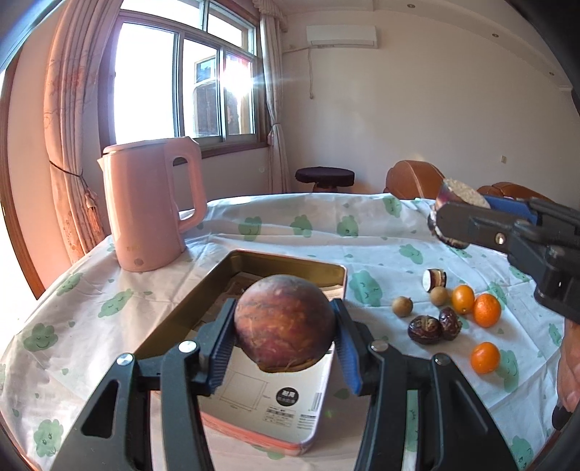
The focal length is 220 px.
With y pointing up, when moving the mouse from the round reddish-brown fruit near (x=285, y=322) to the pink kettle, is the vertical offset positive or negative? positive
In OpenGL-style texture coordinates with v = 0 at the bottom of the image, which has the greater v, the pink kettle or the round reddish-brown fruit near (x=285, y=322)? the pink kettle
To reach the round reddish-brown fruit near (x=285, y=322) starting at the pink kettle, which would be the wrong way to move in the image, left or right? left
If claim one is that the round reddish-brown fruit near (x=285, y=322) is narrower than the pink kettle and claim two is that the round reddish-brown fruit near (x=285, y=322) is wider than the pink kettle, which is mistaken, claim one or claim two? claim two
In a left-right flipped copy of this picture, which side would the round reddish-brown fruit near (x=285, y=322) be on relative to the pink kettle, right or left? left
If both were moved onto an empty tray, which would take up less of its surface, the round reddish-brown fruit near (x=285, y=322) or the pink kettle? the round reddish-brown fruit
